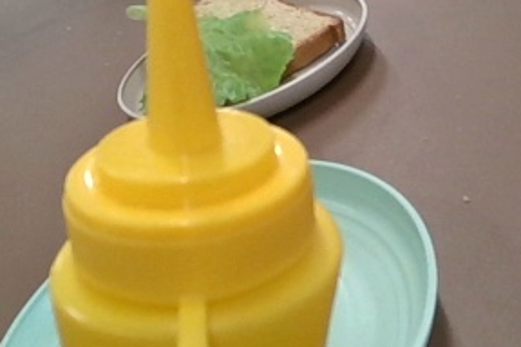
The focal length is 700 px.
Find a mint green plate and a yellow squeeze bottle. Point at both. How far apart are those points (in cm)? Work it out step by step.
Mint green plate: pixel (388, 286), depth ~ 28.8 cm
Yellow squeeze bottle: pixel (198, 261), depth ~ 9.2 cm
Difference in the image plane ~ 7.8 cm
Depth difference = 28.8 - 9.2 = 19.6 cm
Straight-line distance = sqrt(difference in the image plane**2 + depth difference**2) = sqrt(7.8**2 + 19.6**2) = 21.1 cm
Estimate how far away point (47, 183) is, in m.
0.499
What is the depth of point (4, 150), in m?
0.579
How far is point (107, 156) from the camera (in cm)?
9.9
